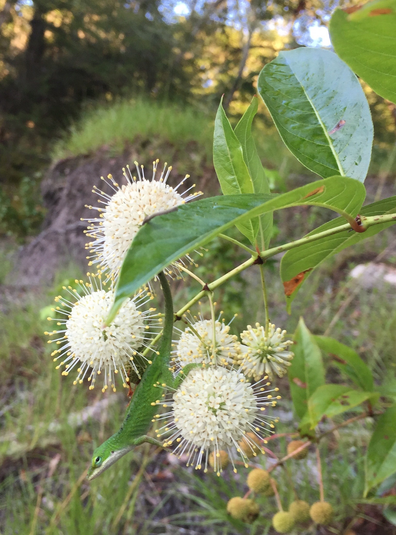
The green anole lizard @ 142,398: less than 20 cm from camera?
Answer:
yes
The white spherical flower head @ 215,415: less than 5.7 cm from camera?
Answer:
no
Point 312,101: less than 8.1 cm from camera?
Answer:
no
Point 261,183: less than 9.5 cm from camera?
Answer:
no
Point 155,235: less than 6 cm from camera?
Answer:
no
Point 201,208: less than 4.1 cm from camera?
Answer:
no
